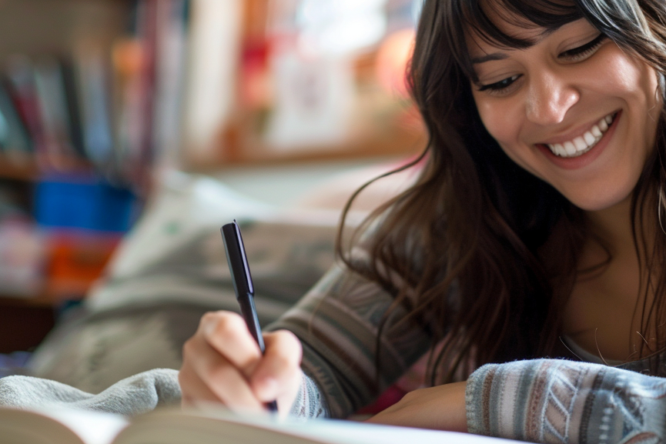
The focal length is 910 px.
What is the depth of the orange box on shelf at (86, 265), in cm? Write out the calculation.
Edge pixels: (47, 239), (121, 239)
Real size ≈ 20.3 cm
Size in pixels = 121 - 47 = 74 px
Distance from the camera = focal length × real size / size in pixels = 910 × 20.3 / 74 = 249.6 cm
